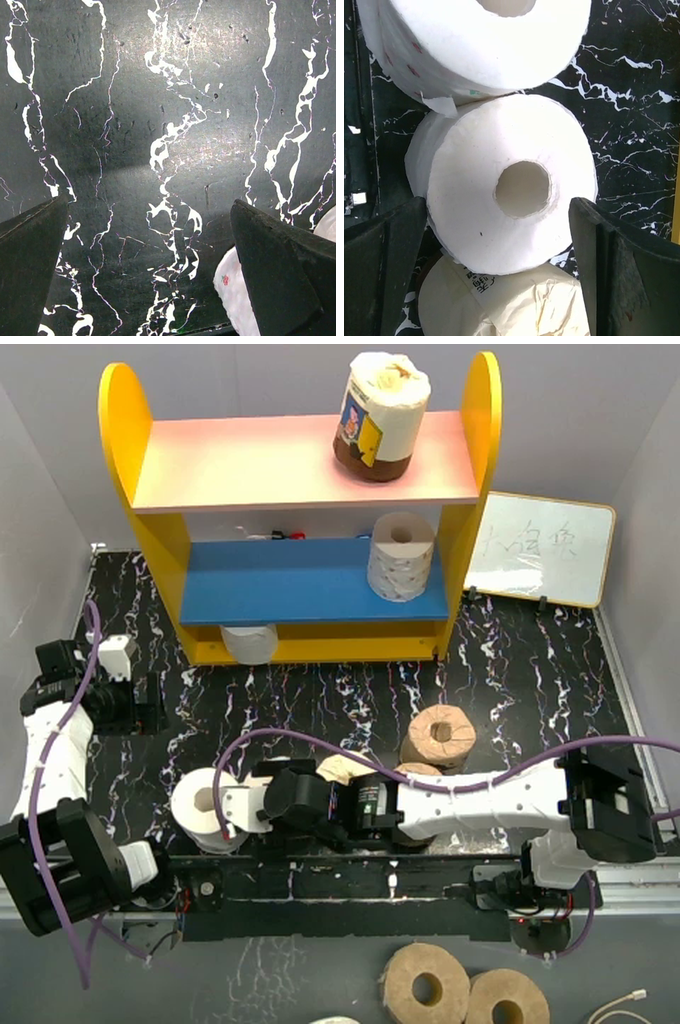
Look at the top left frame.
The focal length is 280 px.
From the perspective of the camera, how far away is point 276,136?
25.3 cm

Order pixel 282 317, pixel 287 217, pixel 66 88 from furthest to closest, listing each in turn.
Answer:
pixel 287 217 > pixel 66 88 > pixel 282 317

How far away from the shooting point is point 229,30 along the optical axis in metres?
0.216

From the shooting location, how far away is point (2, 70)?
0.186 meters

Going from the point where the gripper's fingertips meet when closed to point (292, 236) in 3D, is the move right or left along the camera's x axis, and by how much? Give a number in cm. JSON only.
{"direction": "right", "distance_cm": 5.3}

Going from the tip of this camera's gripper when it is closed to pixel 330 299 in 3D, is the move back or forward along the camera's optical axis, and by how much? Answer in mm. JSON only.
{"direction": "back", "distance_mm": 81}

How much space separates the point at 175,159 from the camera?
23.6 cm

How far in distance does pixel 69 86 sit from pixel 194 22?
0.346 feet

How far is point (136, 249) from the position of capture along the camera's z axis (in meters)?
0.254

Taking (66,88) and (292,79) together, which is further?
(292,79)

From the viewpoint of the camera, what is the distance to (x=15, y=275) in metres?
0.092

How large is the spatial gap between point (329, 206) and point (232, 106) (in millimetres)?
157

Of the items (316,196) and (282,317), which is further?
(316,196)

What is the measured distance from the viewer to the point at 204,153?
0.791 feet

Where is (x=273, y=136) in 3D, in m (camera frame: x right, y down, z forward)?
(0.094, -0.028, 0.252)

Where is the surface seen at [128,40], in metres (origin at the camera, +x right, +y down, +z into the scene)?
(-0.029, -0.094, 0.201)

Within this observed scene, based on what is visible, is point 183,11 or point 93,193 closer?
point 183,11

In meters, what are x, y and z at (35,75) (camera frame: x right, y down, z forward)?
(-0.096, -0.067, 0.192)

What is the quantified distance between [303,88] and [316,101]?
19 mm

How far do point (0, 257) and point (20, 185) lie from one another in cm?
14.6

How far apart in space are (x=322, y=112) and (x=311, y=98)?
18mm

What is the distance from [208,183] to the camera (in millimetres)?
251

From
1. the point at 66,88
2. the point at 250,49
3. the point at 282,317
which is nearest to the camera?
the point at 282,317

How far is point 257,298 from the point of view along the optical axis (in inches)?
4.46

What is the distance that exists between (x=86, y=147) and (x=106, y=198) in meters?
0.047

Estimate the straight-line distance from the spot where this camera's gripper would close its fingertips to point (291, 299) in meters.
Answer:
0.082

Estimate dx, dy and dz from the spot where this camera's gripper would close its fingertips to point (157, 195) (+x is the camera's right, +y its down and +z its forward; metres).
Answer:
(0.001, 0.005, 0.094)
